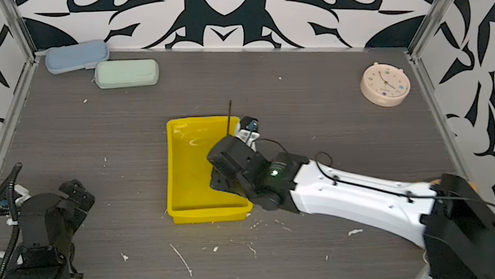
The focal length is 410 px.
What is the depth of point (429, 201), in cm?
47.5
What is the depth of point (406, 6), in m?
1.156
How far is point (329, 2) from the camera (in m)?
1.164
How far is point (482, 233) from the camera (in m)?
0.484
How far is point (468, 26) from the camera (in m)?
1.040
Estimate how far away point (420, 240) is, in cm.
47.6
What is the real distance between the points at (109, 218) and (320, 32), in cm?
79.7
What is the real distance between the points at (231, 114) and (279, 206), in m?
0.348
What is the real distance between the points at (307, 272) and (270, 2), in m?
0.697
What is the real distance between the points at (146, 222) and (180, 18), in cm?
58.4
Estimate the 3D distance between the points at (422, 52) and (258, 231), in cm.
78.3
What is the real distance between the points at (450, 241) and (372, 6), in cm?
85.6
